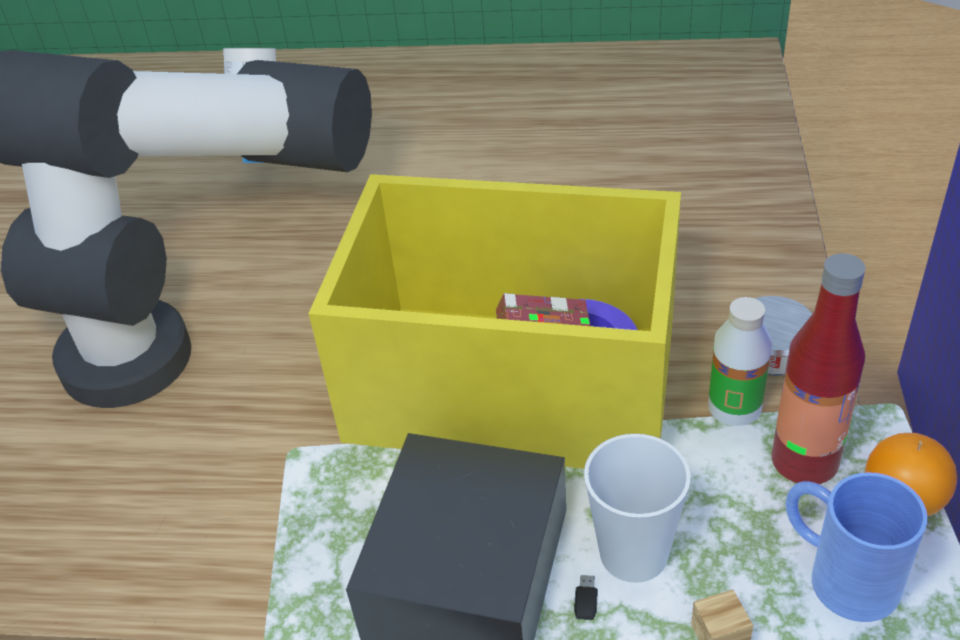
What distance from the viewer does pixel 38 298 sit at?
3.371ft

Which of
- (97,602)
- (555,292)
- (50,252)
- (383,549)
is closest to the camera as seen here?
(383,549)

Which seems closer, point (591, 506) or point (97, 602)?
point (591, 506)

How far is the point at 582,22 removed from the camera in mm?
1536

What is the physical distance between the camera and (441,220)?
107.5 cm

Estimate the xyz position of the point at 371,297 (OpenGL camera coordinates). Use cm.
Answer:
(-10.6, 2.2, -106.2)

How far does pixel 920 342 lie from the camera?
6.039ft

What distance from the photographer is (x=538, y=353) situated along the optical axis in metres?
0.91

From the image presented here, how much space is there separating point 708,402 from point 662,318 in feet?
0.60

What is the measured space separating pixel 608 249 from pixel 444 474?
0.954ft

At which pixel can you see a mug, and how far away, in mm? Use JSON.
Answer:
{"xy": [855, 563], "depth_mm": 822}

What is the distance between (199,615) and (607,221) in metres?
0.51

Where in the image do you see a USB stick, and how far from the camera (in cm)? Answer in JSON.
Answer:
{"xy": [586, 598], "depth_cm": 89.4}

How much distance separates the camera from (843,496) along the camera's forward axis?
860 mm

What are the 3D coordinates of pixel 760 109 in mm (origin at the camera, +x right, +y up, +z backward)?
(360, 270, -1401)

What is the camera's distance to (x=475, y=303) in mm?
1145

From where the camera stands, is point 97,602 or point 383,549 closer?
point 383,549

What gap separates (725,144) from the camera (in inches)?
53.22

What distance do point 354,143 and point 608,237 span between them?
280 millimetres
